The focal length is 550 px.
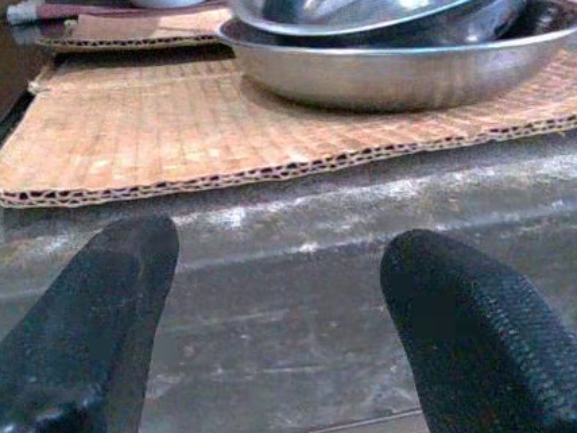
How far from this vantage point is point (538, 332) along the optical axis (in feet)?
0.222

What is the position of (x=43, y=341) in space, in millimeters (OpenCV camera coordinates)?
(-28, 14, 62)

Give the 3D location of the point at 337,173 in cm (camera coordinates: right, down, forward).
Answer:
(1.6, -1.4, 18.4)

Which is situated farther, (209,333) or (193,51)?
(193,51)

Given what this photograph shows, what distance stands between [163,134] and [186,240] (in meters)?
0.071

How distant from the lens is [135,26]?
1.286 ft

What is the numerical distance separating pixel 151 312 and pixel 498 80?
0.159 meters

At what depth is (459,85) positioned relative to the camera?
0.193 m

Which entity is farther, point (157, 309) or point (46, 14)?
point (46, 14)

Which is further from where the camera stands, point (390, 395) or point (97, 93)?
point (97, 93)

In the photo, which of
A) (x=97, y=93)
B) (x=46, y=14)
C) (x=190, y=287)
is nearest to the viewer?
(x=190, y=287)

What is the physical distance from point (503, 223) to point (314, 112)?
0.093 m

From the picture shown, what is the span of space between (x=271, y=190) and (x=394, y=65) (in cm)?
5.8

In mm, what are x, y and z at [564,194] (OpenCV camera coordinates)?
(82, -7, 171)

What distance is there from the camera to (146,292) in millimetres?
80

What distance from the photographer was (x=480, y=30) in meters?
0.200

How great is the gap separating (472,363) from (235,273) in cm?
8.8

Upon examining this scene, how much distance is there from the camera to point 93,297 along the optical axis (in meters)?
0.070

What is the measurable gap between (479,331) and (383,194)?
0.103m

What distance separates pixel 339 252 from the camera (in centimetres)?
15.6

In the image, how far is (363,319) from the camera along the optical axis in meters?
0.170

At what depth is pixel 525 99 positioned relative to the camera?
0.719 feet

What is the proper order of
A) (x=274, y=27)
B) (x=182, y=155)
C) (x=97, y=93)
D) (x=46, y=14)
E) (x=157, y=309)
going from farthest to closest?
(x=46, y=14), (x=97, y=93), (x=274, y=27), (x=182, y=155), (x=157, y=309)
